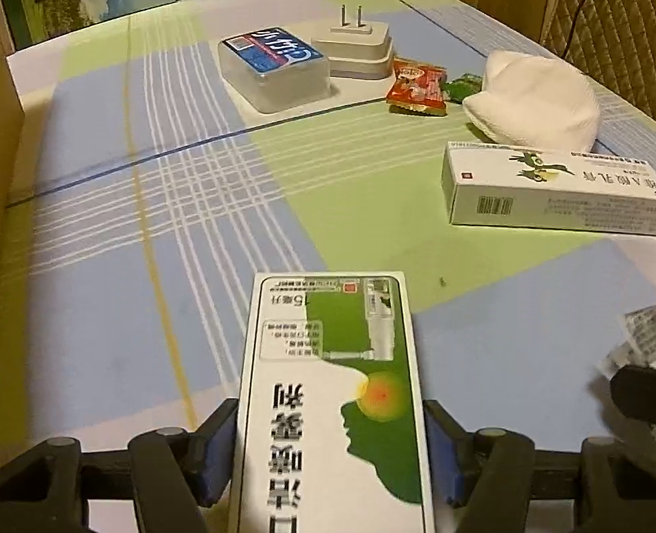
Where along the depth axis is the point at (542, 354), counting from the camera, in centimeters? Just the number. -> 19.2
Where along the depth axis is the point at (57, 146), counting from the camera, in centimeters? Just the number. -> 31.4
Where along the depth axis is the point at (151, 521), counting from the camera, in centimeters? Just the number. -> 6.5
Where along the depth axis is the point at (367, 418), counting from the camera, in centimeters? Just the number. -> 13.6
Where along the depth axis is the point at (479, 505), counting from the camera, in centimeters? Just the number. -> 7.0
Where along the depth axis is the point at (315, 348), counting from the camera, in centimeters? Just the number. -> 15.3
